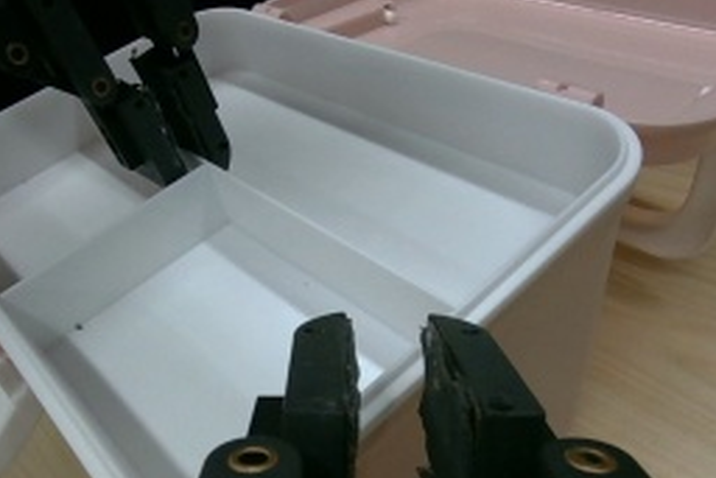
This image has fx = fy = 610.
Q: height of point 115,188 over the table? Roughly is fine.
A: around 104 mm
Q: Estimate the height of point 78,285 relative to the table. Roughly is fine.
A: around 117 mm
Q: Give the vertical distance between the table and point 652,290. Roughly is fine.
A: around 0 mm
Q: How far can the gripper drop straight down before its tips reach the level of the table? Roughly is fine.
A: around 138 mm
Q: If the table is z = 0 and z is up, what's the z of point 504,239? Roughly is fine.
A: around 102 mm
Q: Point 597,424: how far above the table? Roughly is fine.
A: around 0 mm
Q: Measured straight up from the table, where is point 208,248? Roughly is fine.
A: around 106 mm
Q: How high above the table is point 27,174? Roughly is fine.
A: around 106 mm
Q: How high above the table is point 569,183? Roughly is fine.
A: around 109 mm
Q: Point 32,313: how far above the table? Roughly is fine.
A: around 119 mm
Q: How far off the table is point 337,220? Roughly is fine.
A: around 104 mm
